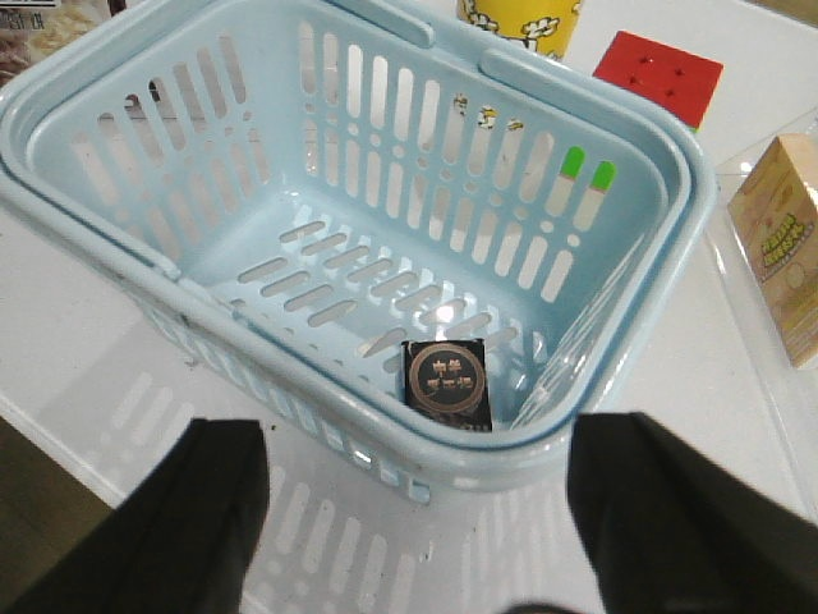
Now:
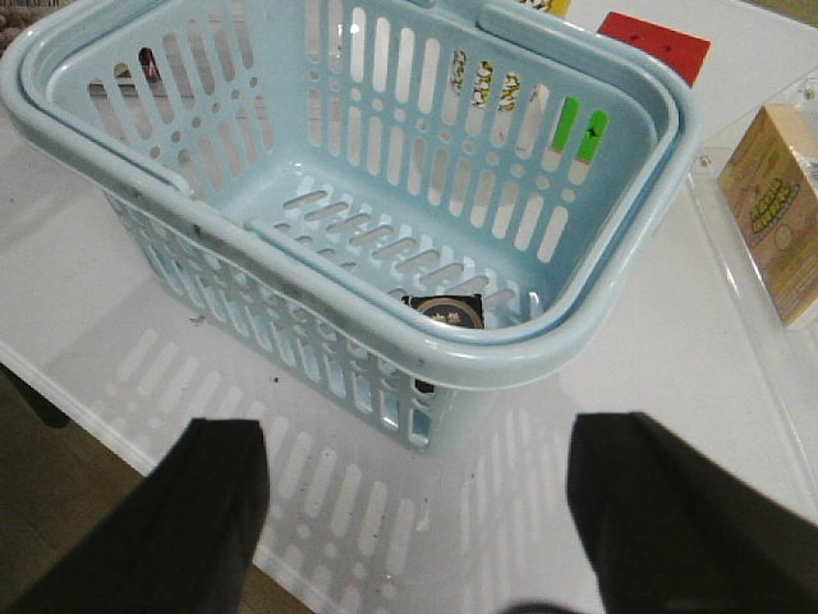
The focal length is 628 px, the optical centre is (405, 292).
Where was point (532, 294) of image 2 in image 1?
[536, 334]
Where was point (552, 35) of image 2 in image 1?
[558, 83]
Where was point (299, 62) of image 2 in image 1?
[295, 94]
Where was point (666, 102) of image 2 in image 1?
[678, 162]
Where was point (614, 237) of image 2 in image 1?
[621, 322]
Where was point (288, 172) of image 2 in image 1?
[284, 202]
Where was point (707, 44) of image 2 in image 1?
[720, 67]
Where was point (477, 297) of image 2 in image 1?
[479, 342]
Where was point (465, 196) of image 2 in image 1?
[467, 232]
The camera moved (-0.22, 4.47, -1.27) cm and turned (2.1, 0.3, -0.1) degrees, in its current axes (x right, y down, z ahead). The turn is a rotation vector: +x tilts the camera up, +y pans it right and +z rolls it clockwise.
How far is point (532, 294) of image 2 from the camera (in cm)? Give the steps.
Same point in image 1: (536, 334)
Lens distortion: small
Corrected for the turn = (536, 334) rotated by (-2.1, -0.3, 0.1) degrees = (533, 357)
Shift in y = 357 − 294 = 63 px
Pixels from centre = 357 − 292 = 65 px
Depth = (focal length × move down − pixels from centre × move ahead) / shift = (628 × 4.47 − 65 × (-1.27)) / 63 = (2807.16 − (-82.55)) / 63 = 2889.71 / 63 = 45.9 cm
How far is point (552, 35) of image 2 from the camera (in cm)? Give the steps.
Same point in image 1: (558, 83)
Lens distortion: small
Corrected for the turn = (558, 83) rotated by (-2.1, -0.3, 0.1) degrees = (553, 109)
Shift in y = 109 − 35 = 74 px
Pixels from centre = 109 − 292 = -183 px
Depth = (focal length × move down − pixels from centre × move ahead) / shift = (628 × 4.47 − (-183) × (-1.27)) / 74 = (2807.16 − 232.41) / 74 = 2574.75 / 74 = 34.8 cm
